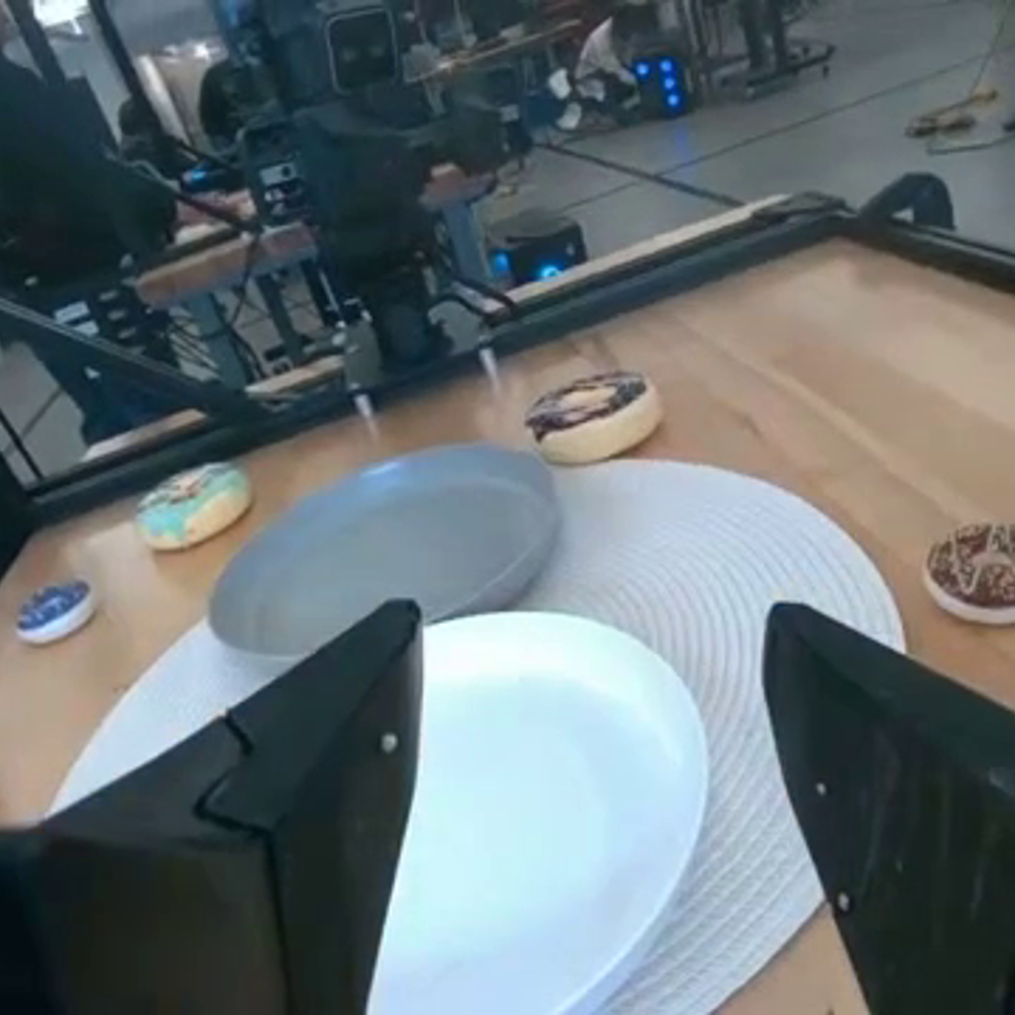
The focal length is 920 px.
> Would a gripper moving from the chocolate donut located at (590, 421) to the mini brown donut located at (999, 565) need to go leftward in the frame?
no
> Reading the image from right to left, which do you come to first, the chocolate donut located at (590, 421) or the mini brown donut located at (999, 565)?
the mini brown donut
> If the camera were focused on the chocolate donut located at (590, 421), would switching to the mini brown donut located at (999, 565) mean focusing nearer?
yes
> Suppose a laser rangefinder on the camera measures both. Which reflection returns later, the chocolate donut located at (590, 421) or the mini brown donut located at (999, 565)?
the chocolate donut
